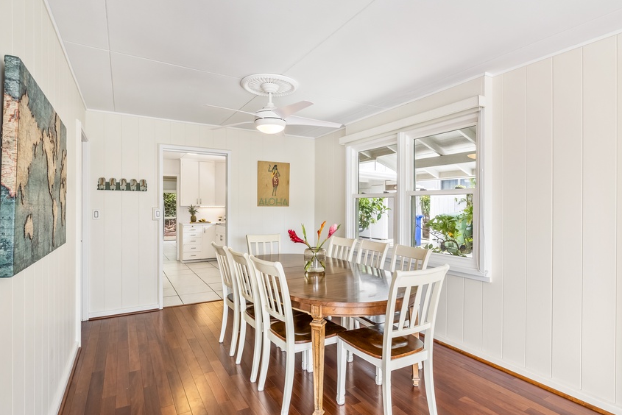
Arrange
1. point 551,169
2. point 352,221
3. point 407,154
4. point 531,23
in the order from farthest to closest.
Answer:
point 352,221 > point 407,154 > point 551,169 > point 531,23

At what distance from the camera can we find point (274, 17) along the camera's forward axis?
206 centimetres

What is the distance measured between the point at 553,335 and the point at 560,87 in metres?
1.76

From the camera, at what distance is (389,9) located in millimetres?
1968

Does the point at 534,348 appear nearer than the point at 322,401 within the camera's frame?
No

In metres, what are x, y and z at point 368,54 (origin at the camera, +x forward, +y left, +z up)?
(2.55, -0.42, 1.11)

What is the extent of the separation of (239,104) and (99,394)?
9.28 feet

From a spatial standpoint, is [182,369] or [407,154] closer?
[182,369]

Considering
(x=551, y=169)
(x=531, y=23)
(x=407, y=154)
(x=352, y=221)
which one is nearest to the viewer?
(x=531, y=23)

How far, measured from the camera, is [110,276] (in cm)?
419

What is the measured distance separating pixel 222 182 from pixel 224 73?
562 cm

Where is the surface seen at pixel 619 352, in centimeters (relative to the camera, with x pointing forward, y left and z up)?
(218, -192, -91)

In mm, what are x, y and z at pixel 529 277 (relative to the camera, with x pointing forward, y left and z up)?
(2648, -1651, -524)

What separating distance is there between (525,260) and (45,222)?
311 centimetres

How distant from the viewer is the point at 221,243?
773cm

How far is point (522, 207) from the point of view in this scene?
270 cm

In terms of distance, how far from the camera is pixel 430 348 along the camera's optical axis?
7.02 ft

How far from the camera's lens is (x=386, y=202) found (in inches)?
164

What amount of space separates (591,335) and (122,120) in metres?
4.90

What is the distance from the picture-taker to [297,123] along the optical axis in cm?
314

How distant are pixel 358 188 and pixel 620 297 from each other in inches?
115

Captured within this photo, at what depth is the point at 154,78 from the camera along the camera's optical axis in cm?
306

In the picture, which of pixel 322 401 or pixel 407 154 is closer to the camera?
pixel 322 401
